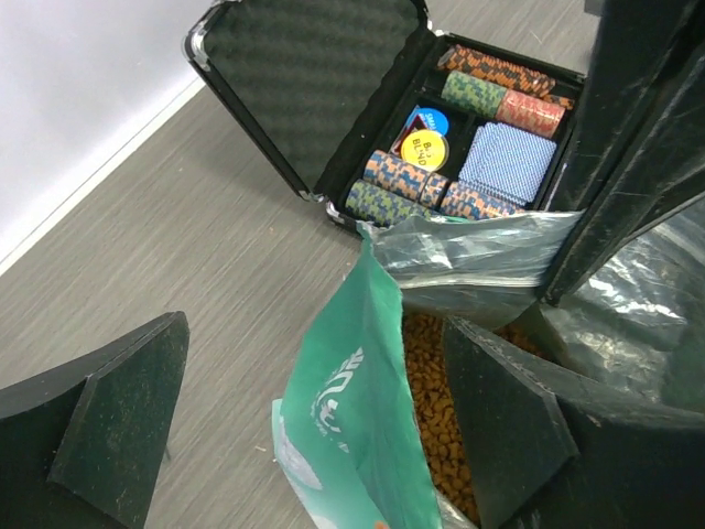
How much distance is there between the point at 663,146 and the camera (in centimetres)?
11.2

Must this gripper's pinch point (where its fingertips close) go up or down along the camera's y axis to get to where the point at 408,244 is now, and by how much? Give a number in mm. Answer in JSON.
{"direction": "up", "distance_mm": 24}

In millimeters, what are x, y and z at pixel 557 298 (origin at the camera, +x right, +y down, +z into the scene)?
(60, 10, 142)

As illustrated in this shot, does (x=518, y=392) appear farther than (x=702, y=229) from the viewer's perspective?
No

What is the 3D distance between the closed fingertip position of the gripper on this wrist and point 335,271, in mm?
377

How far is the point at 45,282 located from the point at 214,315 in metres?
0.209

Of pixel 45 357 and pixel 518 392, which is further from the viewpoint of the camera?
pixel 45 357

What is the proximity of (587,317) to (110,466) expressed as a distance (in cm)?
17.8

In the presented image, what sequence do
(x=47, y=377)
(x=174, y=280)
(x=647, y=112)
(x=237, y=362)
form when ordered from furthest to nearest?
1. (x=174, y=280)
2. (x=237, y=362)
3. (x=647, y=112)
4. (x=47, y=377)

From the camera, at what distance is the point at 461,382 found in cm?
13.2

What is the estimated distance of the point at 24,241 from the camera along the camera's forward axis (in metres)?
0.548

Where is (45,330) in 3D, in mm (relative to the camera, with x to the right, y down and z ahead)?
(-341, 73, 504)

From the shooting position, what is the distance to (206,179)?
0.577 metres

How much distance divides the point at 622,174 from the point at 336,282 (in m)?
0.412

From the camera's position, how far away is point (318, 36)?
48.5 centimetres

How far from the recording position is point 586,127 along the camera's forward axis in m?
0.121

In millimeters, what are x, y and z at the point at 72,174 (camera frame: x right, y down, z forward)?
(-349, -112, 567)

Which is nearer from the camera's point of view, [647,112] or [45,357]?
[647,112]

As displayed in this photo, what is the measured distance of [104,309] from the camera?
0.513m

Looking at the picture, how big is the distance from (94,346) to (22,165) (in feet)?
0.722

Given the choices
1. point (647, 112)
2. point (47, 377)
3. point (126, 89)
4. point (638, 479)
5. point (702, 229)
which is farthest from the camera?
point (126, 89)

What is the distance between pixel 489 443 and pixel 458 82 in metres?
0.534

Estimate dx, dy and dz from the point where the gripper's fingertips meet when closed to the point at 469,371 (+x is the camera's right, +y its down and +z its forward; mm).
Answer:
(43, 9, -26)

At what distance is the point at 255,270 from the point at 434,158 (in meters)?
0.243

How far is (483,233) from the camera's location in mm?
130

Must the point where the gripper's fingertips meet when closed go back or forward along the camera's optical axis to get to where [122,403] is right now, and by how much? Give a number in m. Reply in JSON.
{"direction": "back", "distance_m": 0.051}

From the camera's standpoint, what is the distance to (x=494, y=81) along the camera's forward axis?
58.1cm
